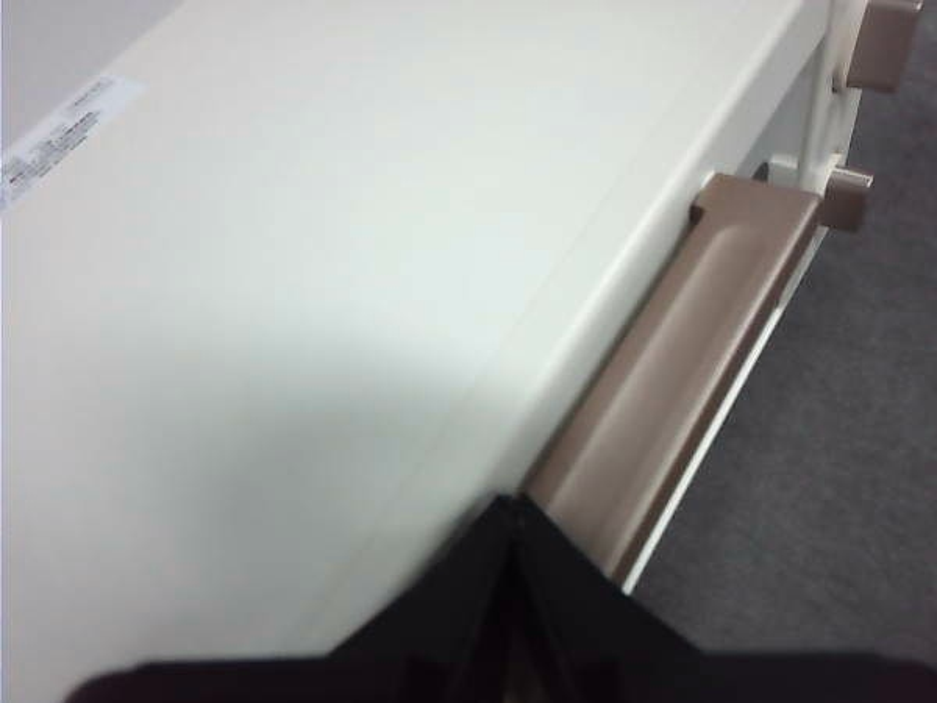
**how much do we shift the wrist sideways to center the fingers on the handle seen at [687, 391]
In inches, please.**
right 1.3

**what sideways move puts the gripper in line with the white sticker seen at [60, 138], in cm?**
left 14.0

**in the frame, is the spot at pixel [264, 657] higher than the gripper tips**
no

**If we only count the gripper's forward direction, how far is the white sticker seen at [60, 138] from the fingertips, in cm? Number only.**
12.6

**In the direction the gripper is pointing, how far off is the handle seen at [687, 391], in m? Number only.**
0.023

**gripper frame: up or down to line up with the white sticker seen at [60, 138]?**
up

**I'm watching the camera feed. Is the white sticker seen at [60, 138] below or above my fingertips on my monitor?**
above

